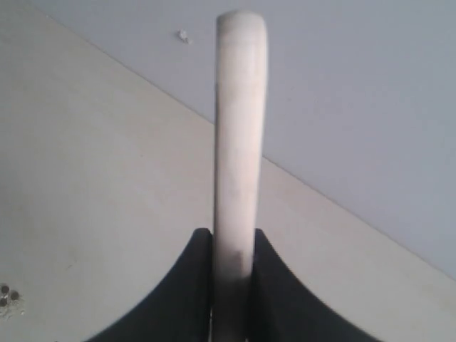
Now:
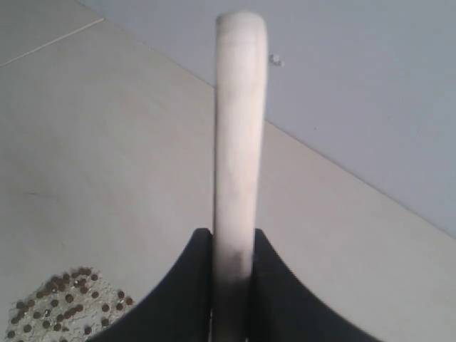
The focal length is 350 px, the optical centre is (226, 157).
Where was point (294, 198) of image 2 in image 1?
[205, 180]
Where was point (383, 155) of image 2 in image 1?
[288, 136]
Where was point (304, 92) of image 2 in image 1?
[214, 71]
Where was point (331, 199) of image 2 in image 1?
hidden
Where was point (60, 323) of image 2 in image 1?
out of view
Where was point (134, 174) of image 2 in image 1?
[25, 158]
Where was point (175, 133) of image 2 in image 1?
[77, 112]
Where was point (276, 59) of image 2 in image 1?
[183, 35]
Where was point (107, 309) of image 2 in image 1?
out of view
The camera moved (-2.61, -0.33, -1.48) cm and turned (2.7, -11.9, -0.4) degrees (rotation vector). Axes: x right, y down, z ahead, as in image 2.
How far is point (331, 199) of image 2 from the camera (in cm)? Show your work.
In image 1: hidden, so can't triangulate
Depth by eye ≈ 50.7 cm
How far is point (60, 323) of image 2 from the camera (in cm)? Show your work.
In image 1: out of view, so can't triangulate
Depth by eye ≈ 41.2 cm
